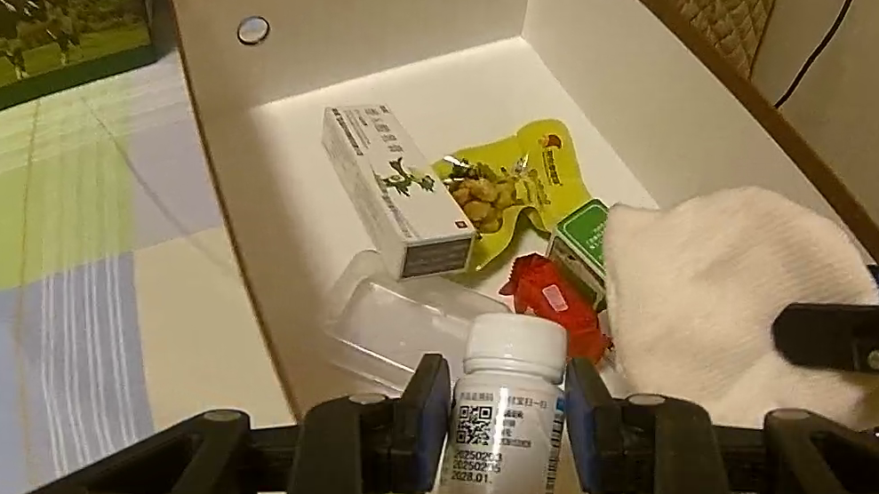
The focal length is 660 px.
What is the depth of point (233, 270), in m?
0.338
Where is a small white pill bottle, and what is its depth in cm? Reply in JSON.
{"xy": [506, 426], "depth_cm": 13.1}
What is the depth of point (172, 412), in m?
0.285
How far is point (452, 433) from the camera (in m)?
0.134
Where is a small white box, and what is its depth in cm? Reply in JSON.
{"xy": [411, 218], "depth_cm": 31.0}
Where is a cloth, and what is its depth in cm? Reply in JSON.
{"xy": [703, 274], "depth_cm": 19.2}
